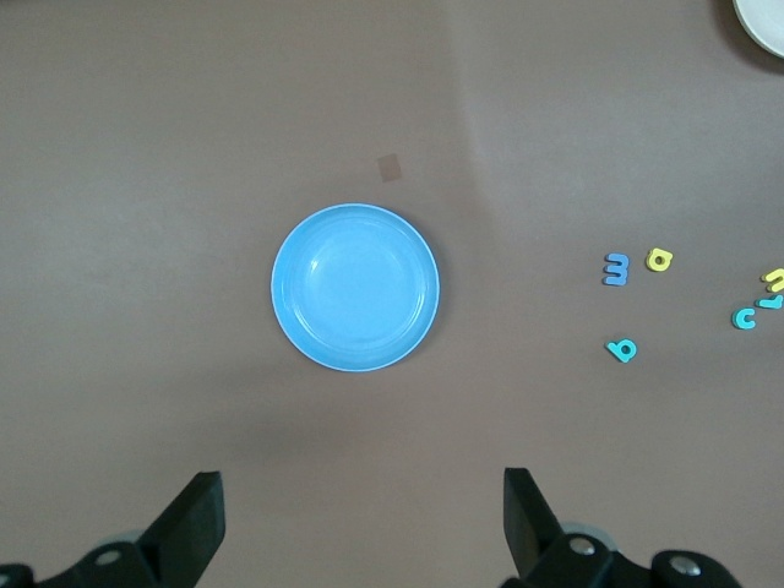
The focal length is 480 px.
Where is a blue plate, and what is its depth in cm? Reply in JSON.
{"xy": [354, 287], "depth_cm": 57.1}
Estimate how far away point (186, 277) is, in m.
0.587
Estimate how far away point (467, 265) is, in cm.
57.0
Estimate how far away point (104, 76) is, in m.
0.568
